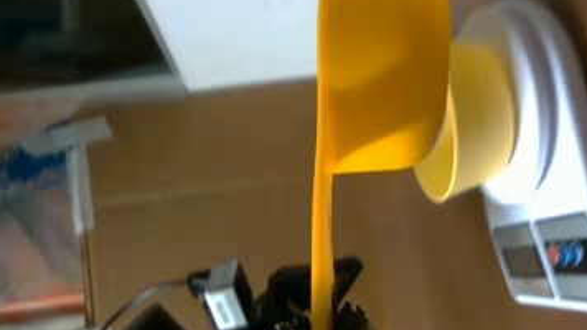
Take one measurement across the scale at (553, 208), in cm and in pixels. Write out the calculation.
Physical size: about 21.2 cm
Edges: (494, 3), (582, 311)
Size in pixels = sqrt((582 - 494)^2 + (311 - 3)^2) = 320 px
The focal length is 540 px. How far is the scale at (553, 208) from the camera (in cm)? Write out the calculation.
Distance from the camera = focal length * physical size / size in pixels = 540 * 21.2 / 320 = 35.8 cm
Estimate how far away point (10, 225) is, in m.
1.122
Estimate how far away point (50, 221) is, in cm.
112.9
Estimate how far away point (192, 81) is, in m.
1.180
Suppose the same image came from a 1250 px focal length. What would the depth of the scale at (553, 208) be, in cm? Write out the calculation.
Distance from the camera = focal length * physical size / size in pixels = 1250 * 21.2 / 320 = 82.8 cm
